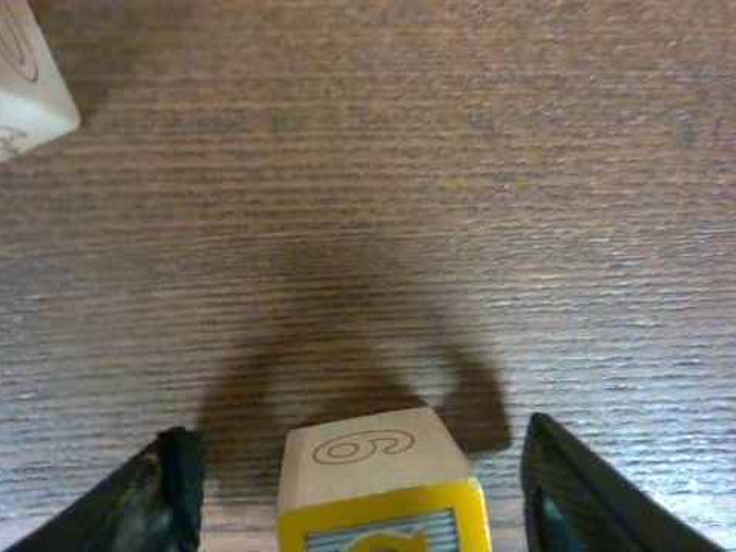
How far away from the viewer does the yellow-faced letter cube sit, in inches? Tell me briefly. Answer: Roughly 2.8 inches from the viewpoint.
What's the distance from my viewpoint to the surface at [25, 436], in inches? Tell me briefly. Answer: It's roughly 3.9 inches from the lens.
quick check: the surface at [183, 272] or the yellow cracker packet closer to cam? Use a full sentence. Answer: I can't find the yellow cracker packet in this picture.
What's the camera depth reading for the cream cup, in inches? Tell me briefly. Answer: I can't see the cream cup here.
